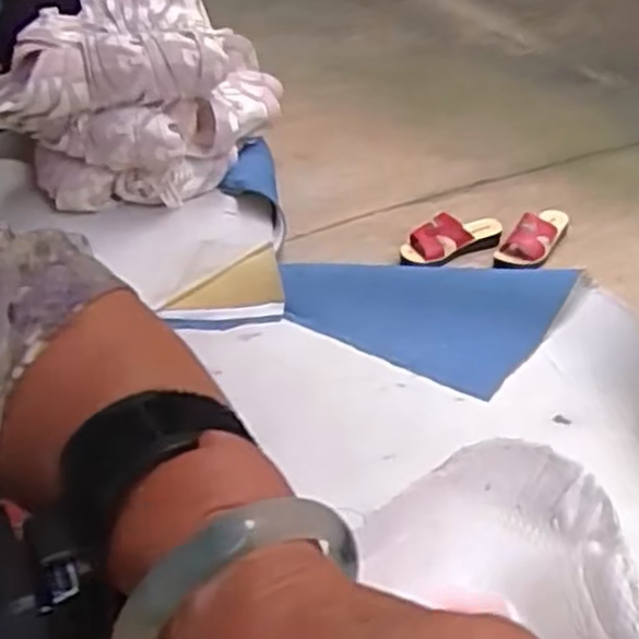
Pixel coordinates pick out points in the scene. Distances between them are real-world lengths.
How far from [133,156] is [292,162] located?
16.17 inches

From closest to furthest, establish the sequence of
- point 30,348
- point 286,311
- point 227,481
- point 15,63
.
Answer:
point 227,481 → point 30,348 → point 286,311 → point 15,63

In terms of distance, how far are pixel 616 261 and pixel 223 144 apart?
86.1cm

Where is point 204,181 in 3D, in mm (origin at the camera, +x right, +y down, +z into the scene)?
(-239, -305, 1811)

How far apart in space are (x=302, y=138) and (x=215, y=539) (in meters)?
1.893

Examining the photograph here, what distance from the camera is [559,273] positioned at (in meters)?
1.413

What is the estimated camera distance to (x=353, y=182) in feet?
6.060

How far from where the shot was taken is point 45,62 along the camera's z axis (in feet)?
5.433

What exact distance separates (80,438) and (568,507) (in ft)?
0.703

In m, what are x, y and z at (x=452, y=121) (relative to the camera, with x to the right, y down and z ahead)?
(0.354, -0.526, 2.089)

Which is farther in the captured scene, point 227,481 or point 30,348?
point 30,348

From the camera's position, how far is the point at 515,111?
82.71 inches

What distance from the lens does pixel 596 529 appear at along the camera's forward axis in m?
0.347

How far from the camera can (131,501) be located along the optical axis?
0.235m

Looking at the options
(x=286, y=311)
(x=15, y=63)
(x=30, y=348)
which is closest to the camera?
(x=30, y=348)

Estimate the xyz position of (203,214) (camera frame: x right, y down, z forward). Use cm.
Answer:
(-23.7, -23.1, 178.7)

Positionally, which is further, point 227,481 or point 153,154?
point 153,154

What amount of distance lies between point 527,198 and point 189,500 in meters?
1.647

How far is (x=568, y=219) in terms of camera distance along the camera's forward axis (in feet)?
5.395

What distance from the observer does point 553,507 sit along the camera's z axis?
365 millimetres

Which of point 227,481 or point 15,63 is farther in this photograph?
point 15,63

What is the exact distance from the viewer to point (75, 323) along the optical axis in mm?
292

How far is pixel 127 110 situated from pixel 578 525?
4.892 feet
